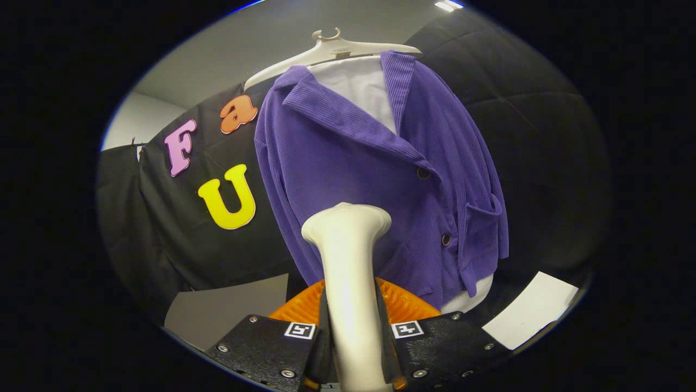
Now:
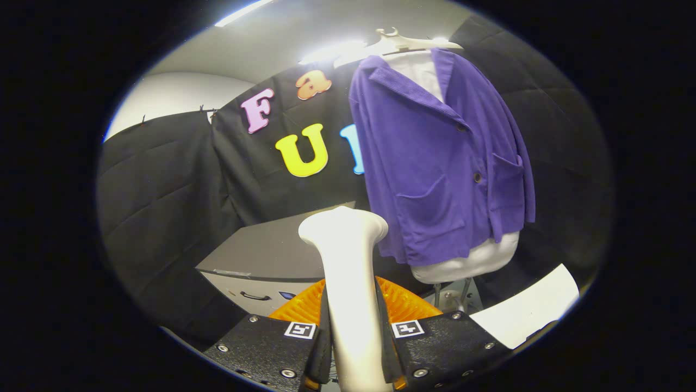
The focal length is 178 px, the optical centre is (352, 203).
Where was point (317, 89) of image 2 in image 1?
[241, 120]
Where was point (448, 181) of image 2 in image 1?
[407, 250]
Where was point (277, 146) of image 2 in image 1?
[200, 193]
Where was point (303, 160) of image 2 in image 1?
[229, 209]
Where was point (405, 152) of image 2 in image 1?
hidden
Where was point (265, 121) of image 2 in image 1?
[186, 161]
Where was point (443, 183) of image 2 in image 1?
[400, 254]
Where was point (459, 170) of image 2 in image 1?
[422, 233]
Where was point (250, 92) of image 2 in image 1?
[175, 123]
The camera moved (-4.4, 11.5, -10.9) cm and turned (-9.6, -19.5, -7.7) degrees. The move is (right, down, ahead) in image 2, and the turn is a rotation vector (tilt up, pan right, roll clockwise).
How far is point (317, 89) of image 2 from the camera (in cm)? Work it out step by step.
In image 1: (241, 120)
Lens distortion: too large to triangulate
Estimated depth: about 84.8 cm
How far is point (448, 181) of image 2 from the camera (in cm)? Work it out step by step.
In image 1: (407, 250)
Lens distortion: too large to triangulate
Estimated depth: about 34.2 cm
